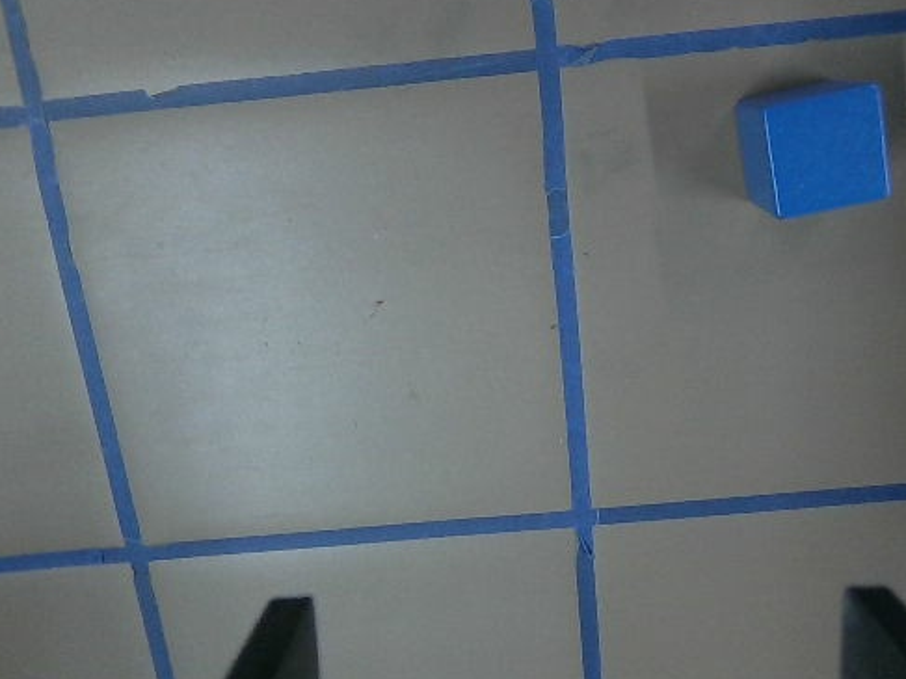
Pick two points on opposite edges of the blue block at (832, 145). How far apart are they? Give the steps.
Actual span ≈ 6.3 cm
Endpoints: (742, 161), (885, 137)
Span in the image = √((885 - 742)² + (161 - 137)²) = 145 px
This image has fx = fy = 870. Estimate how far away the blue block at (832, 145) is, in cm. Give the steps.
Distance = focal length · actual span / span in the image = 870 · 6.3 / 145 = 37.8 cm
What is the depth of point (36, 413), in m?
0.46
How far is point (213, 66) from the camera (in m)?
0.41
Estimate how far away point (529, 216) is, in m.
0.42
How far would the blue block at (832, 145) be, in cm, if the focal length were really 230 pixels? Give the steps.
Distance = focal length · actual span / span in the image = 230 · 6.3 / 145 = 10.0 cm
